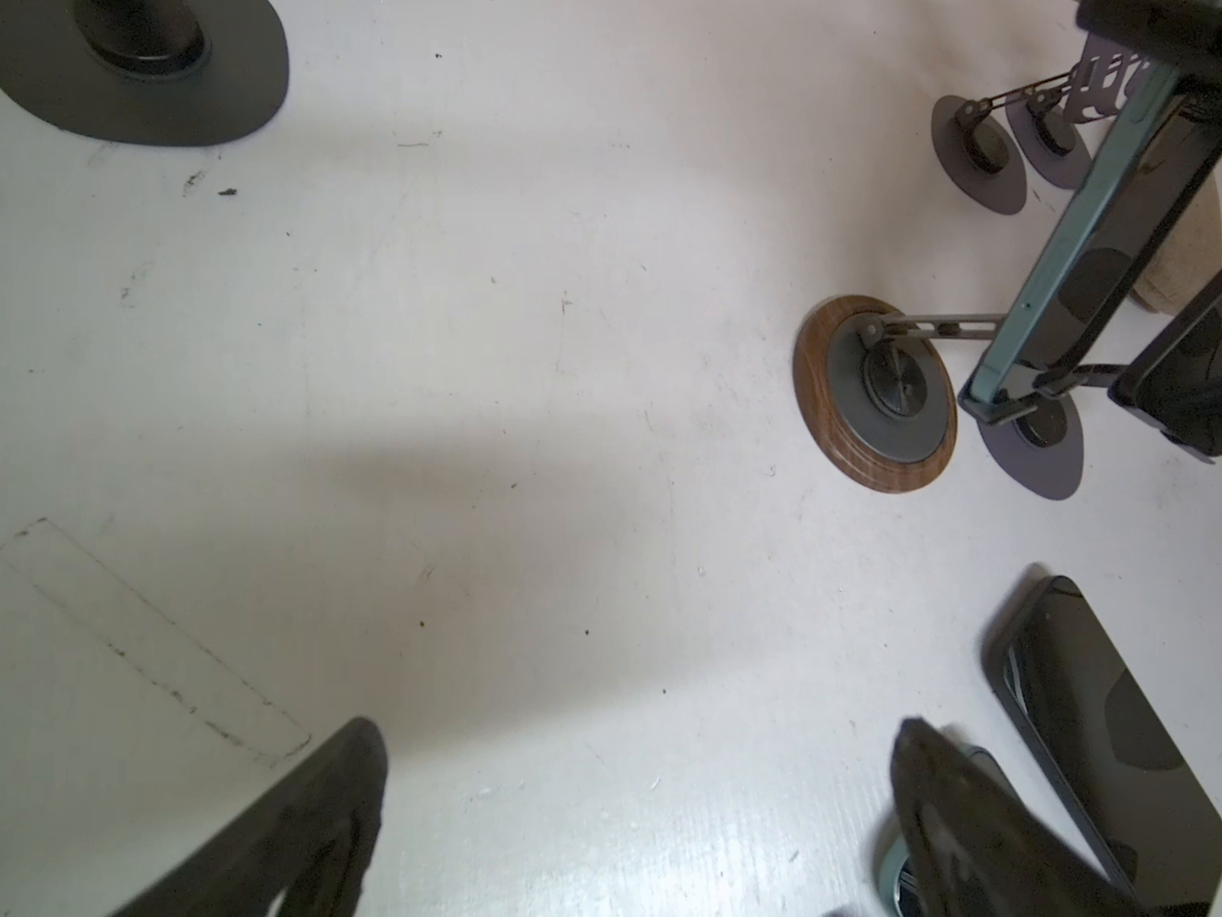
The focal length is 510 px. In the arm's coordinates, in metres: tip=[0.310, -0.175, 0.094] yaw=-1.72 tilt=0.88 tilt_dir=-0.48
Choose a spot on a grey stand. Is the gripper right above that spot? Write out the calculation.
Grey stand: at (1037, 448)
Going straight down, the gripper lands at: (550, 708)
Offset right in the picture ≈ 0.255 m
Offset up in the picture ≈ 0.112 m
Picture right, in the arm's axes = (cos(yaw), sin(yaw)) = (cos(-1.72), sin(-1.72)) = (-0.149, -0.989)
Picture up, in the arm's axes = (-sin(yaw), cos(yaw)) = (0.989, -0.149)
Move = offset right × picture right + offset up × picture up = 0.255 × (-0.149, -0.989) + 0.112 × (0.989, -0.149) = (0.073, -0.269) m
Goal = tip + move = (0.310, -0.175) + (0.073, -0.269) = (0.383, -0.444) m
Distance to move = √(0.073² + (-0.269)²) = 0.279 m
Lined up (within 0.02 m)? 0.279 ≥ 0.02, so no
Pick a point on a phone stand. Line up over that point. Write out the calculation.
Phone stand: at (873, 391)
Going straight down, the gripper lands at: (550, 708)
Offset right in the picture ≈ 0.136 m
Offset up in the picture ≈ 0.120 m
Picture right, in the arm's axes = (cos(yaw), sin(yaw)) = (cos(-1.72), sin(-1.72)) = (-0.149, -0.989)
Picture up, in the arm's axes = (-sin(yaw), cos(yaw)) = (0.989, -0.149)
Move = offset right × picture right + offset up × picture up = 0.136 × (-0.149, -0.989) + 0.120 × (0.989, -0.149) = (0.098, -0.152) m
Goal = tip + move = (0.310, -0.175) + (0.098, -0.152) = (0.408, -0.327) m
Distance to move = √(0.098² + (-0.152)²) = 0.181 m
Lined up before moving (within 0.02 m)? 0.181 ≥ 0.02, so no
